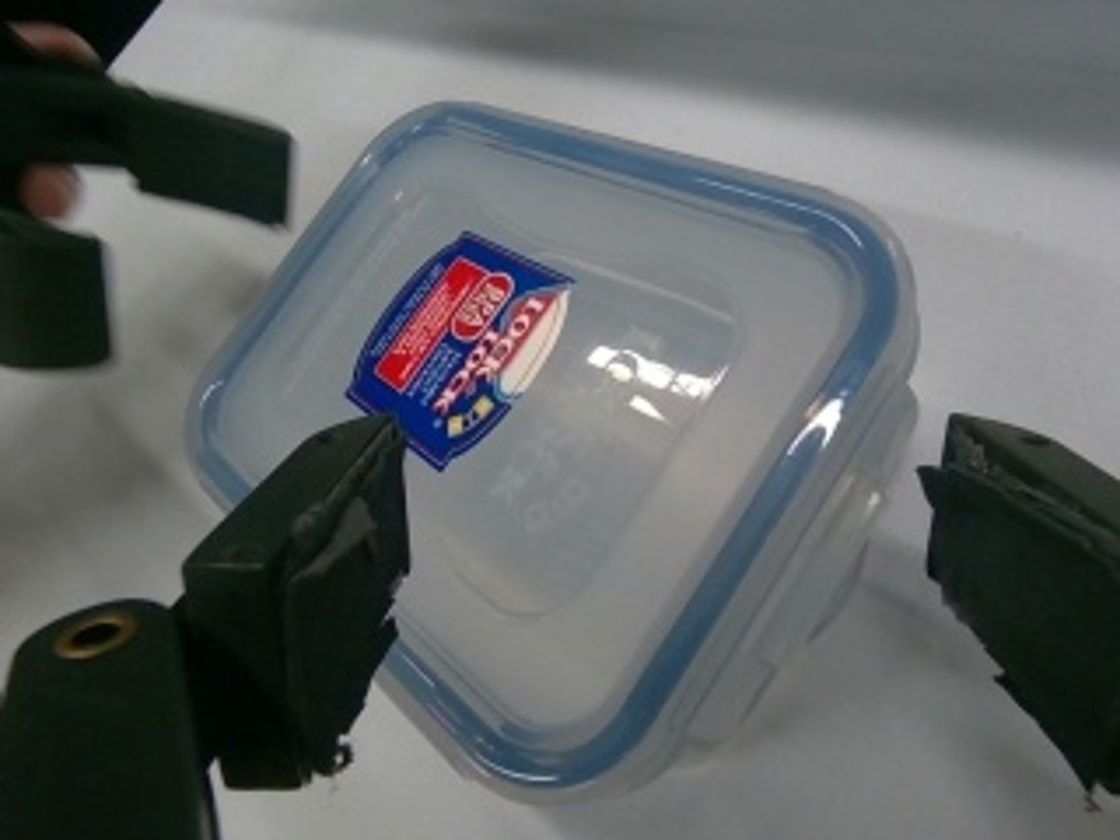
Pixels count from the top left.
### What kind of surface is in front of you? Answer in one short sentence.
It is a plain white or light grey surface.

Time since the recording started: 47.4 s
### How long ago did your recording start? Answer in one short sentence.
The recording started 47.4 seconds ago.

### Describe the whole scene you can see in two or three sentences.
A clear plastic food container with a blue seal around its lid and a colourful label sits on a pale surface. The dark, worn jaws of your gripper reach in from the lower left and the right. Another dark gripper-like object, with what look like fingers behind it, is at the upper left.

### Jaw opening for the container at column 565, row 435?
The container at column 565, row 435: about 9.3 cm.

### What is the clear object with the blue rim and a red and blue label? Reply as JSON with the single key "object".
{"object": "plastic food storage container"}

